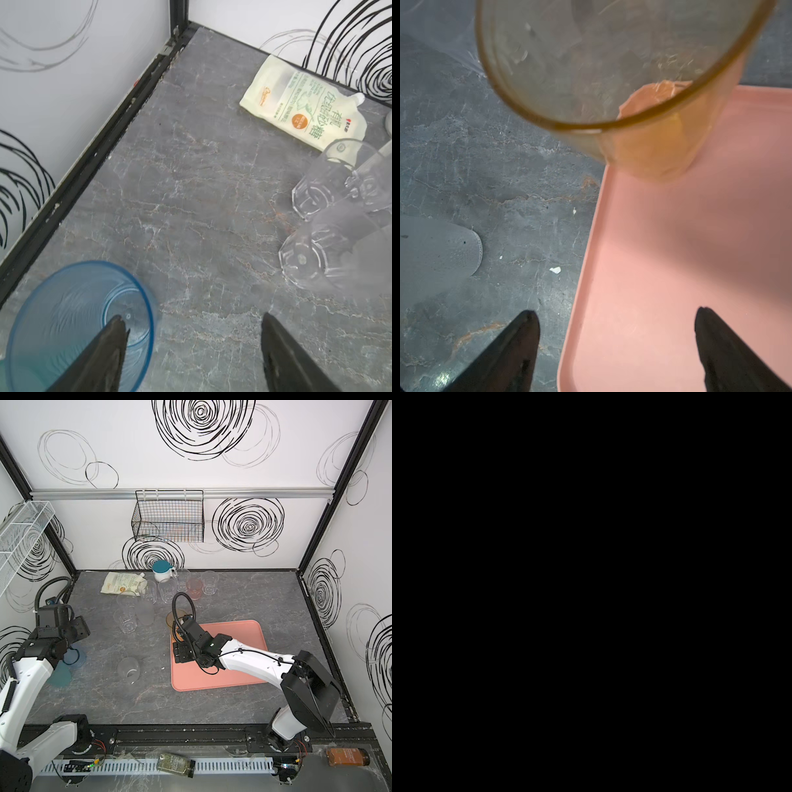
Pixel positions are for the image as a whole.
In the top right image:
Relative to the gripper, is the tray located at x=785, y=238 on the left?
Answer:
No
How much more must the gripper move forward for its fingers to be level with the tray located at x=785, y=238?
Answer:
0.063 m
